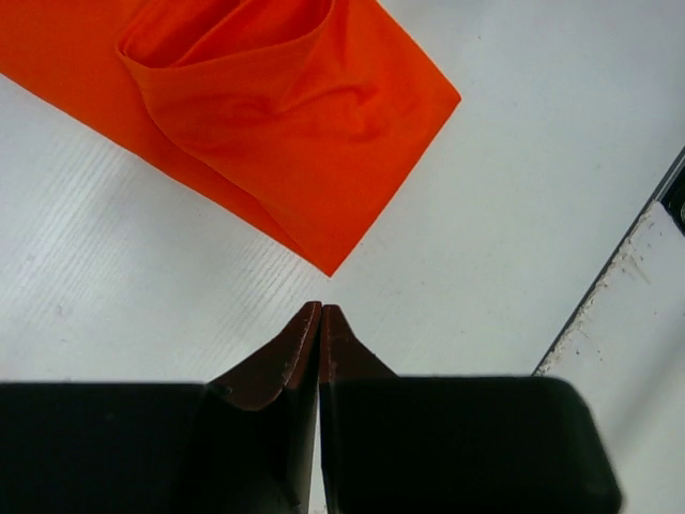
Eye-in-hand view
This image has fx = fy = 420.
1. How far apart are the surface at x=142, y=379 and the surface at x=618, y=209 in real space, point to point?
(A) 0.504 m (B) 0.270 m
A
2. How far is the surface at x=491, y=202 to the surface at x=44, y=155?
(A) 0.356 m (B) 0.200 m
A
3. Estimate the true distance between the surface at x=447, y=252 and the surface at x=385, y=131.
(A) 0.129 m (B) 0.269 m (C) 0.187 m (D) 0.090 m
A
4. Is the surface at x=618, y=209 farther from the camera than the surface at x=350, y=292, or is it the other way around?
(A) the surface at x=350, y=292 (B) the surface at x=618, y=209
B
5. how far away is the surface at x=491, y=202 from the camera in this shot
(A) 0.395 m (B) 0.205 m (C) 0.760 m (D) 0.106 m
A
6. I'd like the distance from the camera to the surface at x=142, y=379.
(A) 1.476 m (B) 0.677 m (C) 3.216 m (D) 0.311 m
D
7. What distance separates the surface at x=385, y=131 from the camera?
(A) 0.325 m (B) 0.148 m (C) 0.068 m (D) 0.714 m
A
